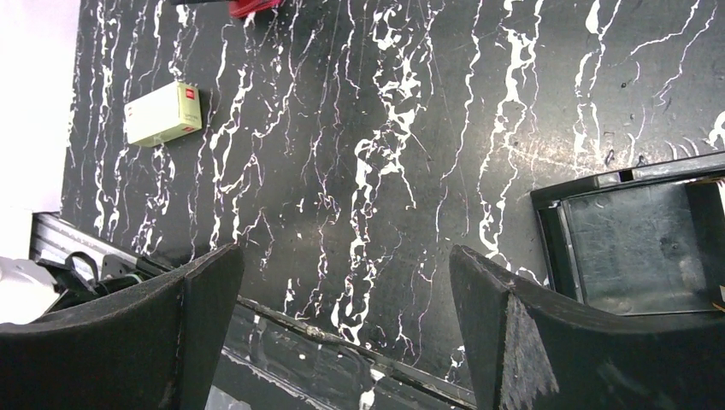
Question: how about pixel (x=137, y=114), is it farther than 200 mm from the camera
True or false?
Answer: True

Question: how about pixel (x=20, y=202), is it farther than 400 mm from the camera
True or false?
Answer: True

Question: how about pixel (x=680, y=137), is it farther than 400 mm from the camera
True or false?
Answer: False

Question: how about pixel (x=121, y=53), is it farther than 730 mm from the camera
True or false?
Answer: False

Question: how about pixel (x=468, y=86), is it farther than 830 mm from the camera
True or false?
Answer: False

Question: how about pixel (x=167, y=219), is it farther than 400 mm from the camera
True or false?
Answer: True

